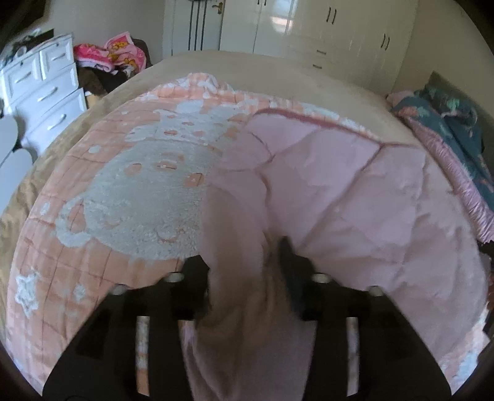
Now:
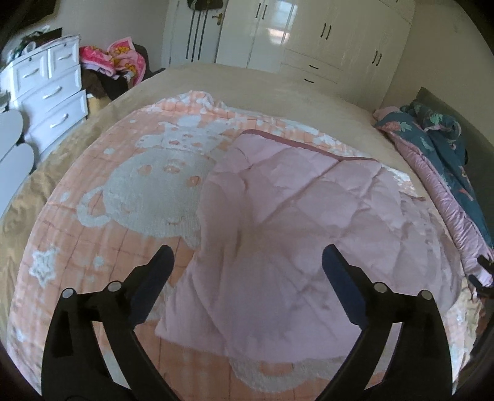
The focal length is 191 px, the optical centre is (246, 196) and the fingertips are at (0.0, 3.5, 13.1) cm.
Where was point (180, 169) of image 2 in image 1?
[177, 165]
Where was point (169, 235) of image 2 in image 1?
[163, 257]
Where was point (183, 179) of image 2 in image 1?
[181, 178]
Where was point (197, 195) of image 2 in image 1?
[200, 198]
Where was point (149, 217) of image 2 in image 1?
[138, 231]
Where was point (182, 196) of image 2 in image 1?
[180, 201]
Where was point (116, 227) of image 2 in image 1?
[97, 248]
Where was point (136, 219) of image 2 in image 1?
[122, 235]
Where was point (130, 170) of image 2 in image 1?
[116, 171]
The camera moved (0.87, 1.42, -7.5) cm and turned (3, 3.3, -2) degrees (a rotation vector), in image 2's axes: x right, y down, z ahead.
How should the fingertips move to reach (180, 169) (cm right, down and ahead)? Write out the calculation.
Match in image 1: (177, 165)
Lens distortion: small
Corrected for the turn = (177, 165) rotated by (-3, -3.3, 2) degrees = (166, 172)
Shift in x = 166 − 180 = -14 px
Pixels from centre = 166 − 246 = -80 px
Depth = (focal length × move right − pixels from centre × move ahead) / shift = (191 × 0.87 − (-80) × (-7.5)) / (-14) = (166.17 − 600) / (-14) = -433.83 / (-14) = 31.0 cm
Right of the camera ≈ -11.4 cm
Down from the camera ≈ -4.7 cm
From the fingertips = (right, down, depth) − fingertips = (-11.4, -4.7, 31.0) − (0.0, 3.5, 13.1) = (-11.4, -8.2, 17.9) cm
Between the fingers? no
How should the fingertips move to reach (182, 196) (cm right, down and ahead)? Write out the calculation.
Match in image 1: (180, 201)
Lens distortion: small
Corrected for the turn = (180, 201) rotated by (-3, -3.3, 2) degrees = (167, 209)
Shift in x = 167 − 182 = -15 px
Pixels from centre = 167 − 246 = -79 px
Depth = (focal length × move right − pixels from centre × move ahead) / shift = (191 × 0.87 − (-79) × (-7.5)) / (-15) = (166.17 − 592.5) / (-15) = -426.33 / (-15) = 28.4 cm
Right of the camera ≈ -10.0 cm
Down from the camera ≈ 0.0 cm
From the fingertips = (right, down, depth) − fingertips = (-10.0, 0.0, 28.4) − (0.0, 3.5, 13.1) = (-10.0, -3.5, 15.3) cm
Between the fingers? no
